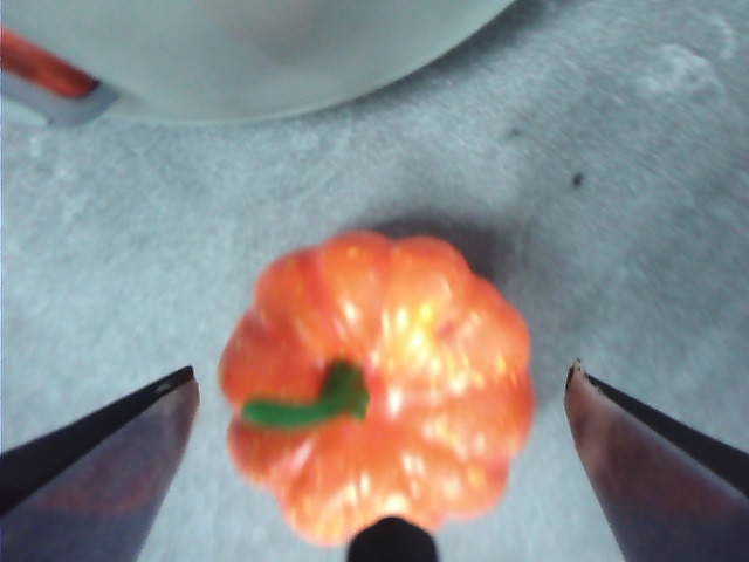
will need to grip the orange pumpkin, how wide is it
I need it in centimetres.
Answer:
About 7.3 cm, judging by the image.
